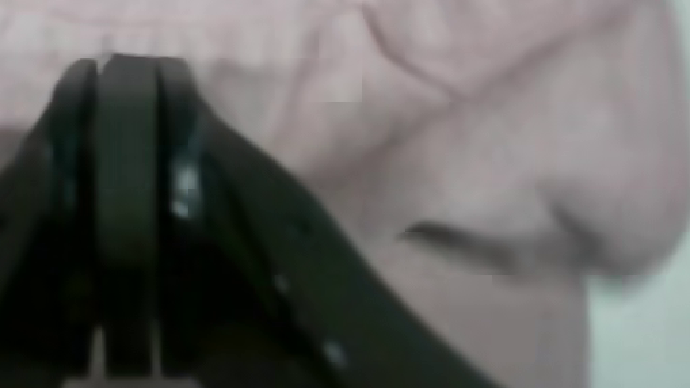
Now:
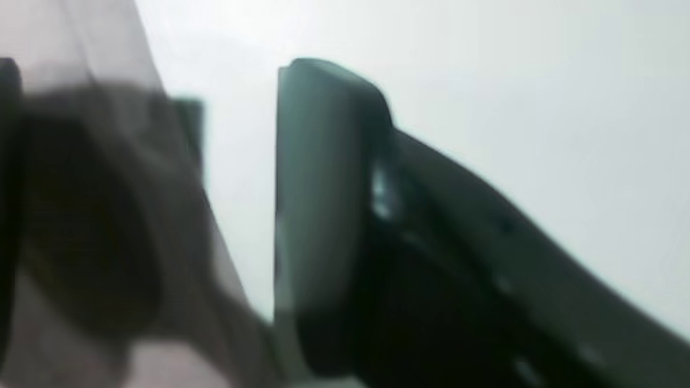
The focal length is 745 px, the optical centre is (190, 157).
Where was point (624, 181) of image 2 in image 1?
out of view
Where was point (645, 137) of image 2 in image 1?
out of view
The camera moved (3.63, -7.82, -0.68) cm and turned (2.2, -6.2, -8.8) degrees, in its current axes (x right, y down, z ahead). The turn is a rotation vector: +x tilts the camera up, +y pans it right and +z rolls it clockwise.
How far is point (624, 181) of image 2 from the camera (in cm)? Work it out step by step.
In image 1: out of view, so can't triangulate
Depth ≈ 11.6 cm
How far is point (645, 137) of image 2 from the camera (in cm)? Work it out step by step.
In image 1: out of view, so can't triangulate
Depth ≈ 11.5 cm
